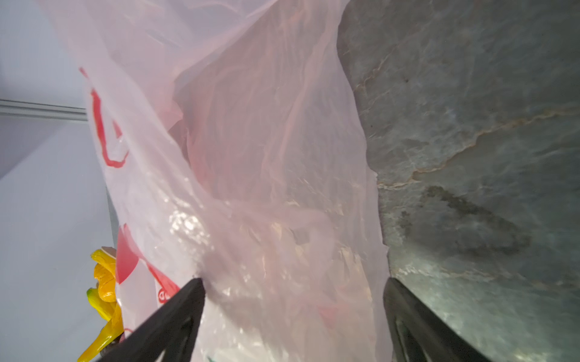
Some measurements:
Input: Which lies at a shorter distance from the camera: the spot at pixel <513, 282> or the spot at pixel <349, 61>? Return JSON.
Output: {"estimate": "spot at pixel <513, 282>"}
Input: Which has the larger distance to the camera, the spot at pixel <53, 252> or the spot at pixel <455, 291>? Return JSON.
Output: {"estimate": "spot at pixel <53, 252>"}
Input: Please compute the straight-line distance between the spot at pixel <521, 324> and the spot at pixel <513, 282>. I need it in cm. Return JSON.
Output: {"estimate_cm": 1.7}
